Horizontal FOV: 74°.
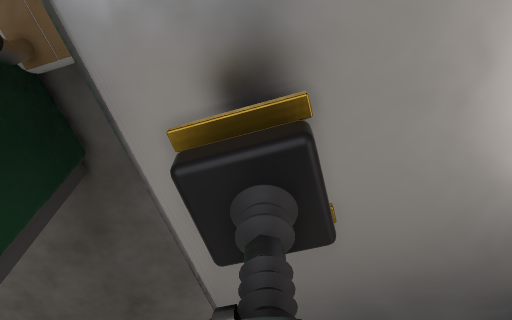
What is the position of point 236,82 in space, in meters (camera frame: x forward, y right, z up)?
(0.164, -0.010, 0.038)

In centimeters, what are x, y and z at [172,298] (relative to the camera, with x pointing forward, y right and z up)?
(156.1, -38.7, -64.1)

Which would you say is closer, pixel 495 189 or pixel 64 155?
pixel 495 189

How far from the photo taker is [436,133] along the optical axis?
0.588ft

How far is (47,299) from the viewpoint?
1560mm

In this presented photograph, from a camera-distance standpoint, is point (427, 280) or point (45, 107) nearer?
point (427, 280)

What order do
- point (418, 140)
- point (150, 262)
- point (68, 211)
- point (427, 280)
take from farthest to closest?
point (150, 262) → point (68, 211) → point (427, 280) → point (418, 140)

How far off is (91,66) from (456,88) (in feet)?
0.582

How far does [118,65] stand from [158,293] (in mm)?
1577

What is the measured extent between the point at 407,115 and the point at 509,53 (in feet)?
0.168

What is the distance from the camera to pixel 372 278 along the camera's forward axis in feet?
0.780

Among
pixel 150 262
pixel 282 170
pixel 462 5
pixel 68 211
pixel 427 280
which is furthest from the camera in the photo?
pixel 150 262

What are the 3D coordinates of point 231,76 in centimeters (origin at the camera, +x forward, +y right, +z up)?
(16.3, -1.2, 4.0)

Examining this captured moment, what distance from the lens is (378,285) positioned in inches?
9.51

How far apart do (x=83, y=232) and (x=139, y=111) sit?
4.500 feet

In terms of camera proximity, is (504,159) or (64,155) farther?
(64,155)

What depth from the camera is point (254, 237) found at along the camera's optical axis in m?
0.108

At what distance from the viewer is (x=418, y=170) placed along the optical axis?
0.627 ft

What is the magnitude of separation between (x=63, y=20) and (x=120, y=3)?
2.8 cm

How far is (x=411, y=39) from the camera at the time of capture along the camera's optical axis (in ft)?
0.507

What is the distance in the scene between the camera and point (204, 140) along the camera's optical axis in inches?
5.16

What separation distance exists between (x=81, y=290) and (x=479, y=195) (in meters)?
1.716

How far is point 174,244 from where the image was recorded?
138.5 centimetres
